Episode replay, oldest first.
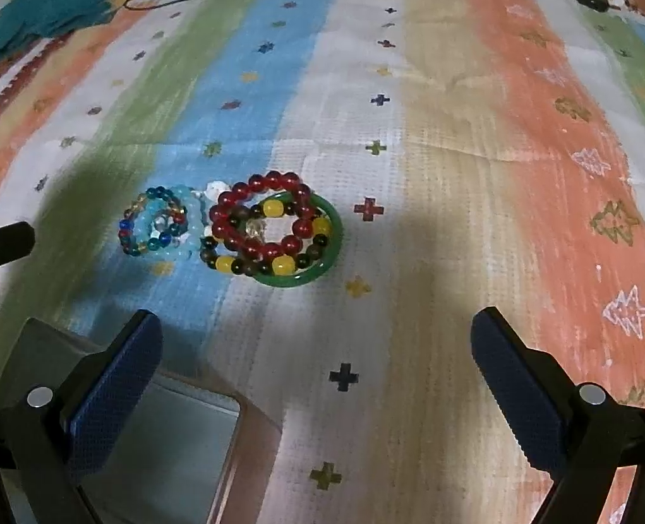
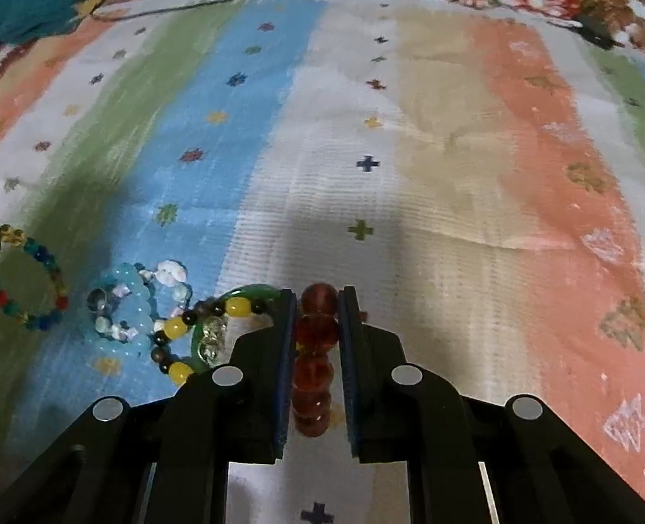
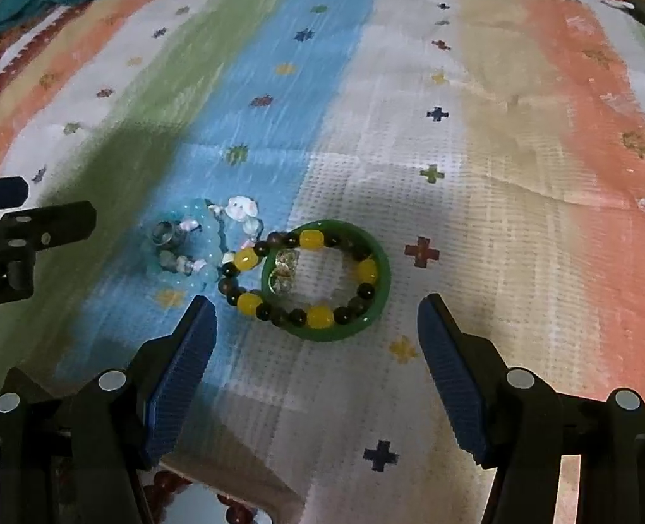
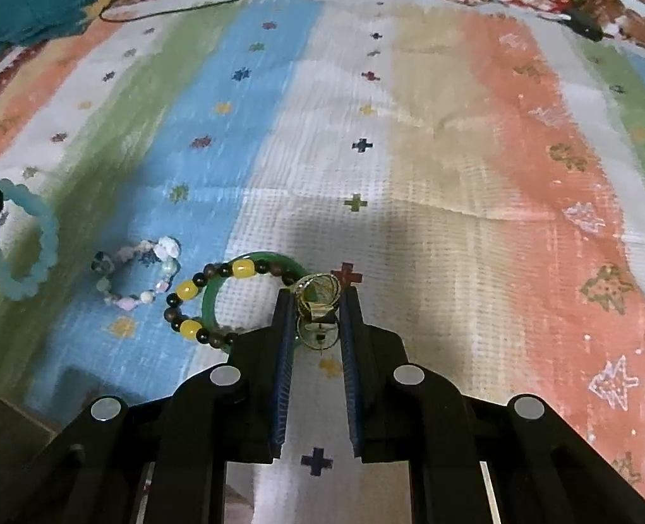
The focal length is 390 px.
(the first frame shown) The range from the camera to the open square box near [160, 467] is 13.0 cm.
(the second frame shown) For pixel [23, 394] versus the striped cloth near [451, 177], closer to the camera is pixel [23, 394].
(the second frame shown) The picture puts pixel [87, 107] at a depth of 34.2 cm.
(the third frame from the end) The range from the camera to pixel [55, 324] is 21.9 cm.
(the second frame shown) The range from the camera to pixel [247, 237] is 25.1 cm.
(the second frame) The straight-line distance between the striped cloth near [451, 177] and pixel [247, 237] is 15.3 cm.
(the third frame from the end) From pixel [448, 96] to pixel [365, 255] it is 19.8 cm.
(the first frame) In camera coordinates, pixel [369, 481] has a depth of 17.5 cm.
